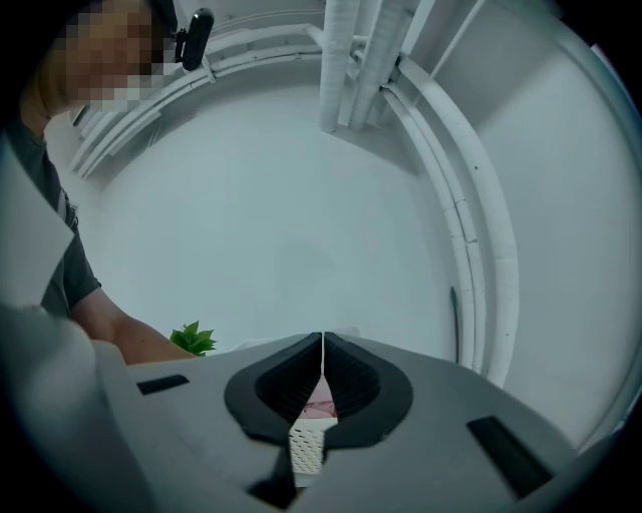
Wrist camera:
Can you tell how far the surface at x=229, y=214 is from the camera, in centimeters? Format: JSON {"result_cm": 73.3}
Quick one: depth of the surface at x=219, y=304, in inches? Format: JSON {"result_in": 27.0}
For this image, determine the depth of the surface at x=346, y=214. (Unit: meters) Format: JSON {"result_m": 0.778}
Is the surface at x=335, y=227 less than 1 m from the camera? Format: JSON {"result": true}
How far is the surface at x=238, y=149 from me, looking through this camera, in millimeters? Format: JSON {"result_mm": 774}
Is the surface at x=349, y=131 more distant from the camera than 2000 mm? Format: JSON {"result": false}
